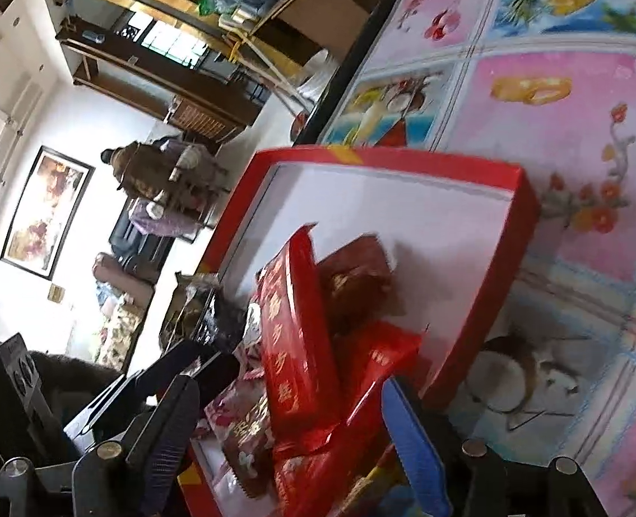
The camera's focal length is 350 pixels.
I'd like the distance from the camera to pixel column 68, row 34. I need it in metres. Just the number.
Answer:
2.325
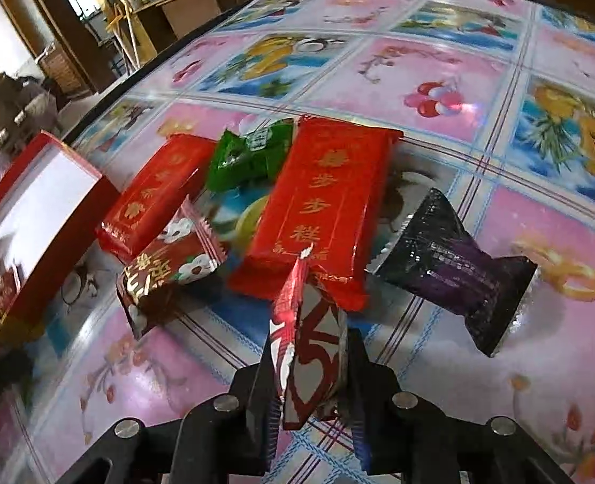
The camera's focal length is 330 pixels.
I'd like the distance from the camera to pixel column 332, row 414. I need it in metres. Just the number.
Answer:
0.100
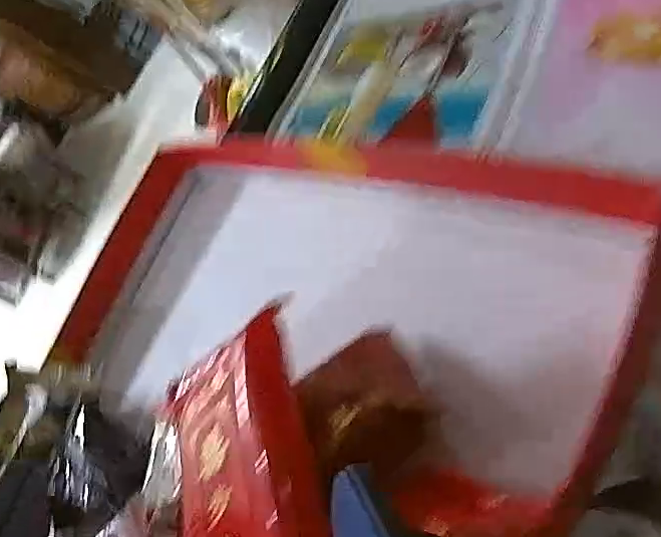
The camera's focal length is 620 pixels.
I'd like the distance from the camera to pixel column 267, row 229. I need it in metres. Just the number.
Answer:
0.262
